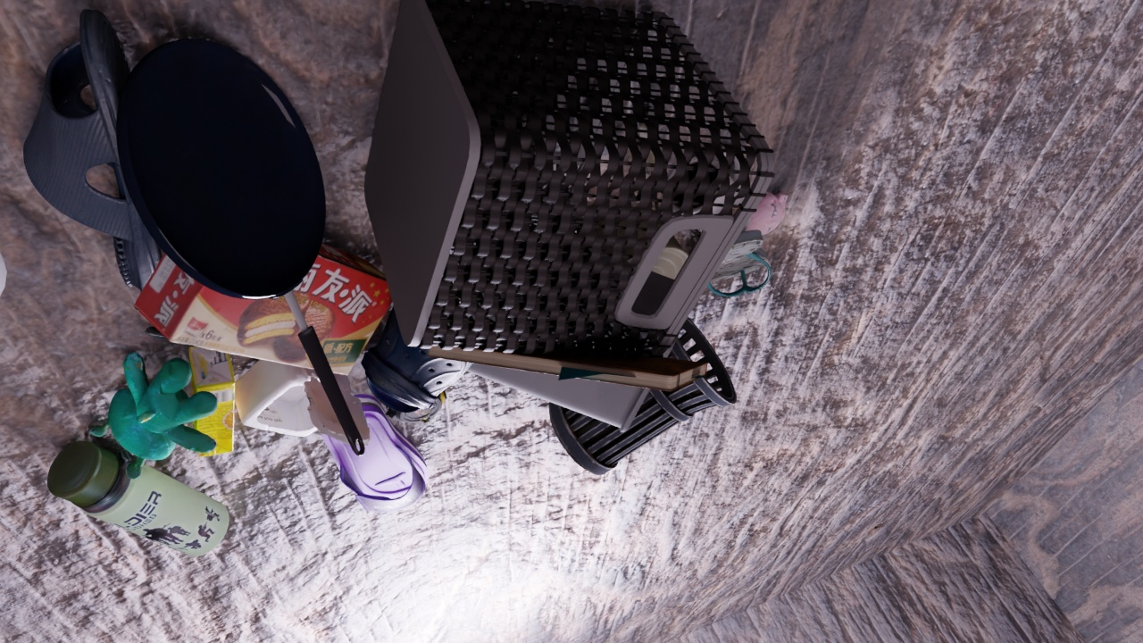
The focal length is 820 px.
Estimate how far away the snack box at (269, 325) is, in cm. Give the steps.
Edge pixels: (150, 276), (385, 320)
Actual size parallel to the image plane: about 22.4 cm
Size in the image = sqrt((385 - 150)^2 + (320 - 276)^2) = 239 px
Distance = focal length * actual size / size in the image = 820 * 22.4 / 239 = 76.9 cm
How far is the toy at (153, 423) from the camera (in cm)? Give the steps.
Edge pixels: (90, 434), (207, 435)
Actual size parallel to the image plane: about 12.2 cm
Size in the image = sqrt((207 - 90)^2 + (435 - 434)^2) = 117 px
Distance = focal length * actual size / size in the image = 820 * 12.2 / 117 = 85.5 cm
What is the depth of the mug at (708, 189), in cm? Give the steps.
Edge pixels: (669, 180), (753, 180)
Actual size parallel to the image plane: about 10.0 cm
Size in the image = 753 - 669 = 84 px
Distance = focal length * actual size / size in the image = 820 * 10.0 / 84 = 97.6 cm
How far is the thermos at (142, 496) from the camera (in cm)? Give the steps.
Edge pixels: (53, 460), (226, 535)
Actual size parallel to the image plane: about 22.6 cm
Size in the image = sqrt((226 - 53)^2 + (535 - 460)^2) = 189 px
Distance = focal length * actual size / size in the image = 820 * 22.6 / 189 = 98.1 cm
